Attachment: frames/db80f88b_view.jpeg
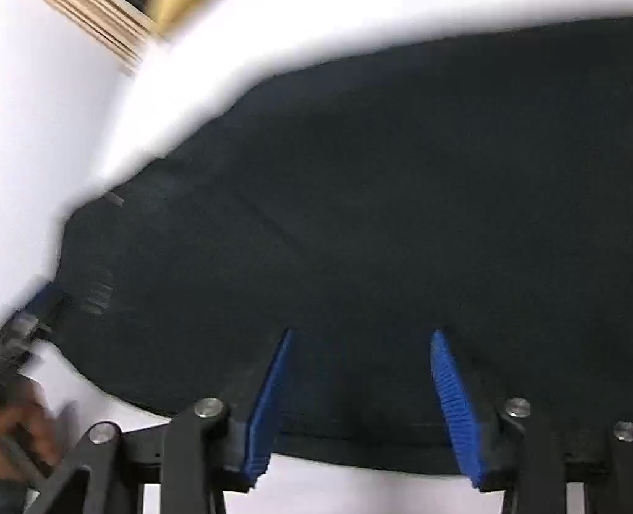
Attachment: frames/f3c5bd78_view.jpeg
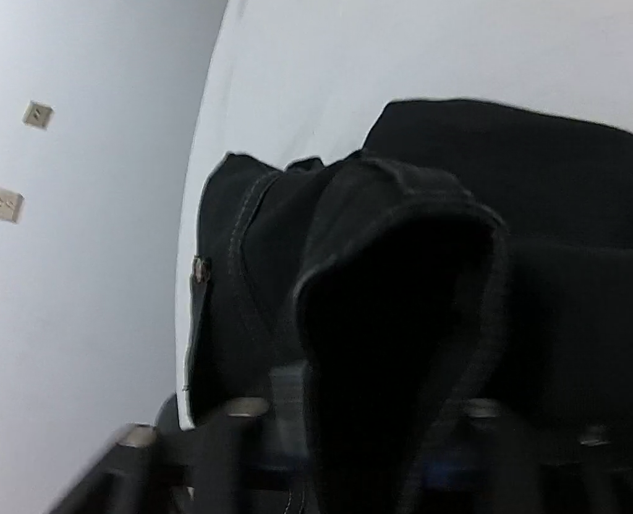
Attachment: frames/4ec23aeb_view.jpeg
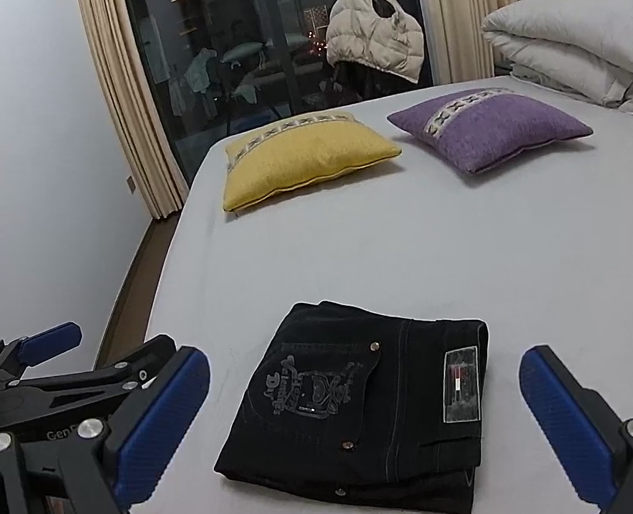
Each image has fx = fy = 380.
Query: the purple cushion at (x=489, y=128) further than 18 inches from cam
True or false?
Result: True.
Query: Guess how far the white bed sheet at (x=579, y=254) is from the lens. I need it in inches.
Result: 19.7 inches.
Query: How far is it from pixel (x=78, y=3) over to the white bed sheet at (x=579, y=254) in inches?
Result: 95.3 inches.
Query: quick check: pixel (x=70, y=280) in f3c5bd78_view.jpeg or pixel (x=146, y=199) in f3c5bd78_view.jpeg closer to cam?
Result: Pixel (x=70, y=280) in f3c5bd78_view.jpeg.
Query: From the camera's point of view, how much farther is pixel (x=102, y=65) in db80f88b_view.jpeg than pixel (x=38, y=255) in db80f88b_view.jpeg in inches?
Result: 26.1 inches.
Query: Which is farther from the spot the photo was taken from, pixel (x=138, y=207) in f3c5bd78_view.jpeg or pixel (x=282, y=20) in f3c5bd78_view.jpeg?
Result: Pixel (x=138, y=207) in f3c5bd78_view.jpeg.
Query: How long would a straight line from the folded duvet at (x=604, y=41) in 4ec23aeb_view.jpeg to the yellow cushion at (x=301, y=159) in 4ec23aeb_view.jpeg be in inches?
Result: 41.5 inches.
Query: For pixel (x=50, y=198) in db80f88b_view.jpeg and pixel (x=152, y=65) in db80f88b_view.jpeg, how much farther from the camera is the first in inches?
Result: 24.2 inches.
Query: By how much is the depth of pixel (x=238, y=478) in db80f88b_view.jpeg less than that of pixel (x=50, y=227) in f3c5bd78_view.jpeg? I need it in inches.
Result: 32.9 inches.
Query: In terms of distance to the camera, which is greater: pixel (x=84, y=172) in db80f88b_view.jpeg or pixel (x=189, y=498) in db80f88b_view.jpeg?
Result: Pixel (x=84, y=172) in db80f88b_view.jpeg.
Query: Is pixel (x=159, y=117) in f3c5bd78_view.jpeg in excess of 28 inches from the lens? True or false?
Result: True.
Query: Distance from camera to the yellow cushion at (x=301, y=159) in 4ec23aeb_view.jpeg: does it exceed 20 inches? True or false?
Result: True.
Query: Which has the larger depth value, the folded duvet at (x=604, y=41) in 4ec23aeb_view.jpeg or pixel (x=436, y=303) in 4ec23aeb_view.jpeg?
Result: The folded duvet at (x=604, y=41) in 4ec23aeb_view.jpeg.
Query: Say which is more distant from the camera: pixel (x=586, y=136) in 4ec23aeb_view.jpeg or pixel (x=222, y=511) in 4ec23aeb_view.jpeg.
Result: Pixel (x=586, y=136) in 4ec23aeb_view.jpeg.
